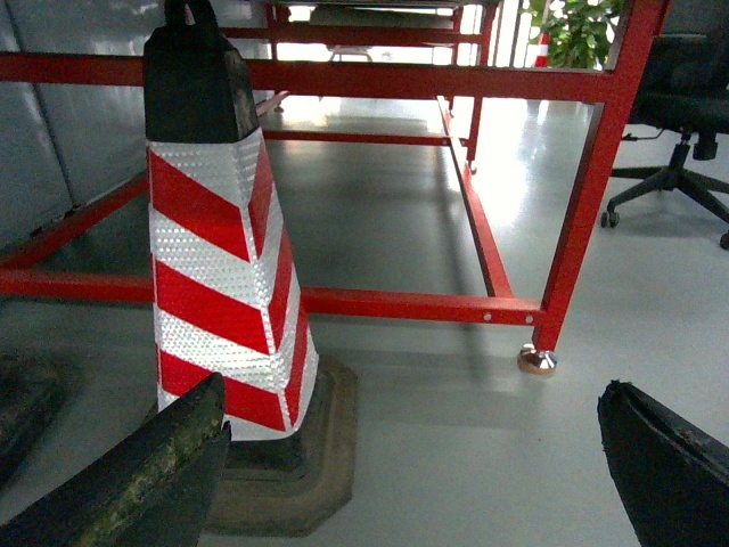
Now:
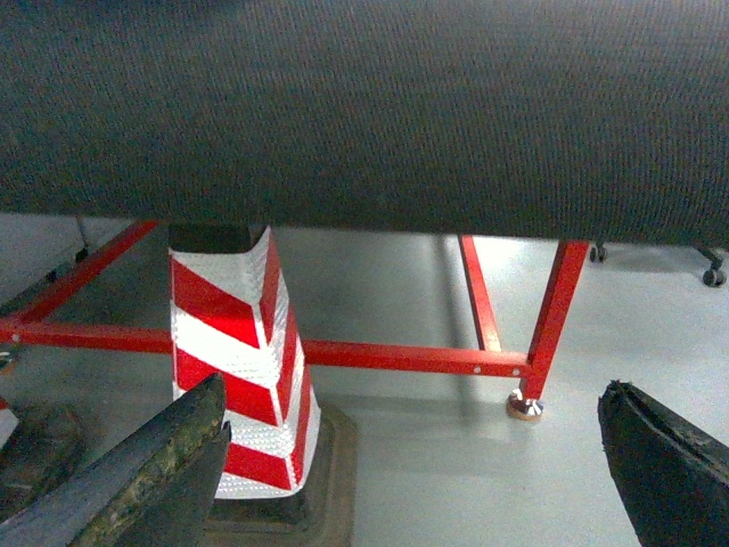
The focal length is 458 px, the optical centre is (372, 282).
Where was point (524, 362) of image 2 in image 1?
[538, 309]
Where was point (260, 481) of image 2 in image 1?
[251, 420]
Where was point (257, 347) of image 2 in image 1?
[246, 259]
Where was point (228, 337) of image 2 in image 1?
[213, 247]
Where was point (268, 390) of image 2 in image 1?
[258, 311]
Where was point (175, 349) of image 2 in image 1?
[155, 262]
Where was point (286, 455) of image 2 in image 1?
[279, 390]
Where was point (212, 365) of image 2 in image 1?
[195, 280]
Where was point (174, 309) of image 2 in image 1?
[153, 213]
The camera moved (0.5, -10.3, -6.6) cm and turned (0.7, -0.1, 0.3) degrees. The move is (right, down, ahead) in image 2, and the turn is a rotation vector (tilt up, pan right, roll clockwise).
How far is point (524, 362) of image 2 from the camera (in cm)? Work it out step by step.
In image 1: (538, 309)
Lens distortion: small
Corrected for the turn = (538, 309) rotated by (-0.7, 0.1, -0.3) degrees = (539, 314)
Parallax in y = 314 - 362 = -48 px
Pixels from centre = 314 - 282 = 32 px
Depth = (focal length * move down - pixels from centre * move ahead) / parallax = (458 * (-10.3) - 32 * (-6.6)) / (-48) = (-4717.4 - (-211.2)) / (-48) = -4506.2 / (-48) = 93.9 cm
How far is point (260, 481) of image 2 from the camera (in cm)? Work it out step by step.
In image 1: (251, 420)
Lens distortion: small
Corrected for the turn = (251, 420) rotated by (-0.7, 0.1, -0.3) degrees = (252, 427)
Parallax in y = 427 - 481 = -54 px
Pixels from centre = 427 - 282 = 145 px
Depth = (focal length * move down - pixels from centre * move ahead) / parallax = (458 * (-10.3) - 145 * (-6.6)) / (-54) = (-4717.4 - (-957)) / (-54) = -3760.4 / (-54) = 69.6 cm
